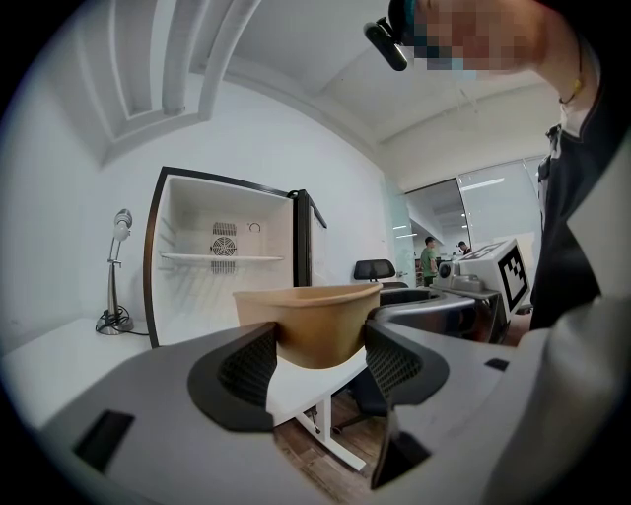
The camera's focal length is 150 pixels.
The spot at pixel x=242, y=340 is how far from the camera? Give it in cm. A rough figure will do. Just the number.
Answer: 7
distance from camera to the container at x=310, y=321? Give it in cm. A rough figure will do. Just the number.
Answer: 10
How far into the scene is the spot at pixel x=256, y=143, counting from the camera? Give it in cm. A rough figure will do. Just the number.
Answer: 77
